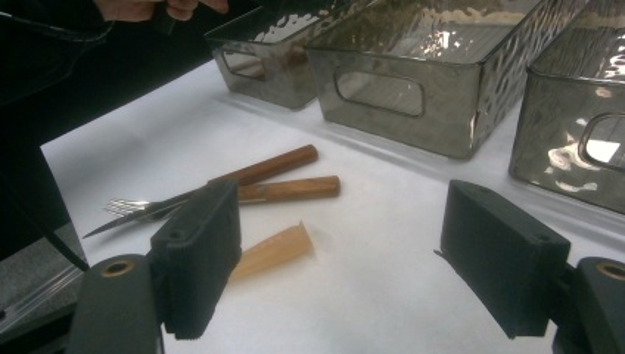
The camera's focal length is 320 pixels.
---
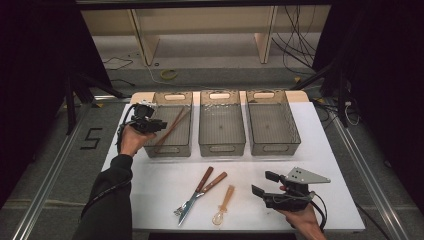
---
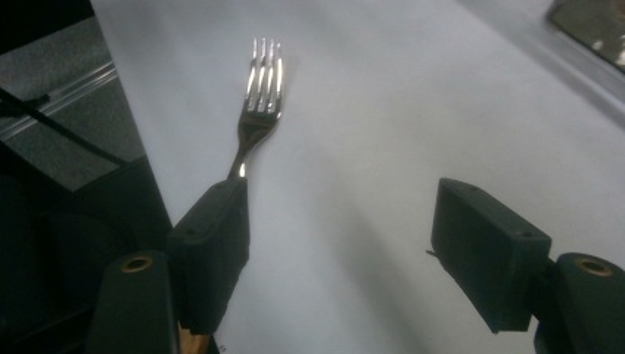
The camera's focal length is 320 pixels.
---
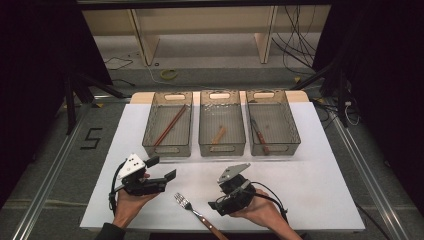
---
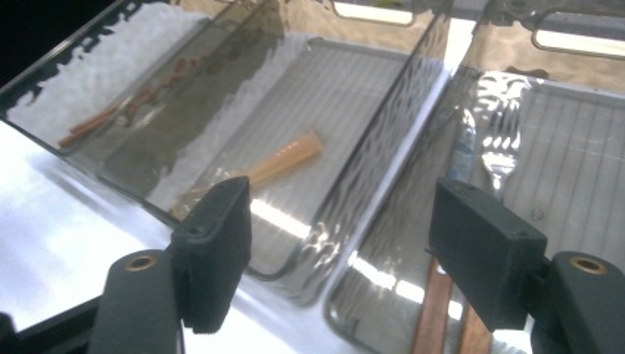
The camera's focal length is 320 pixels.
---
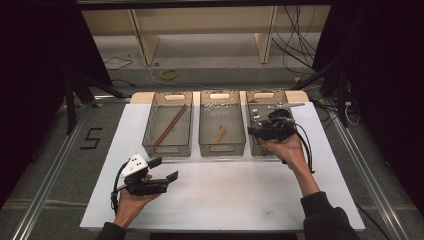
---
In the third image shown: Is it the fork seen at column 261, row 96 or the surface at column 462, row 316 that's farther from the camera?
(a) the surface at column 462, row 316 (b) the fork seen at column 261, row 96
b

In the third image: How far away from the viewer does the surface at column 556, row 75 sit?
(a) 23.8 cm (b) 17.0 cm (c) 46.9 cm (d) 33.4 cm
b

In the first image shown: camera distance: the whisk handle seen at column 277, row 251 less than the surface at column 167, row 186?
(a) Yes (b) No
a

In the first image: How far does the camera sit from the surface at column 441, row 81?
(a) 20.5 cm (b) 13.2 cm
a

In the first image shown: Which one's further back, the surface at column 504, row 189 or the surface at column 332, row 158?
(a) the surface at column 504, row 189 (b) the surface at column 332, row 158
b

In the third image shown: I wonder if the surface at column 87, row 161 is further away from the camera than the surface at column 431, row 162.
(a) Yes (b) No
a

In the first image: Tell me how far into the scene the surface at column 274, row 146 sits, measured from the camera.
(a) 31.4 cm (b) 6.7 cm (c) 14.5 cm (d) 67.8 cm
a

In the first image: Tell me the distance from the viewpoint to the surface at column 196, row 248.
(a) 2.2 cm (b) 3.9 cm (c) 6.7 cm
c

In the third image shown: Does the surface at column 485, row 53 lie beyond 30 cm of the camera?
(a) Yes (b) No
b

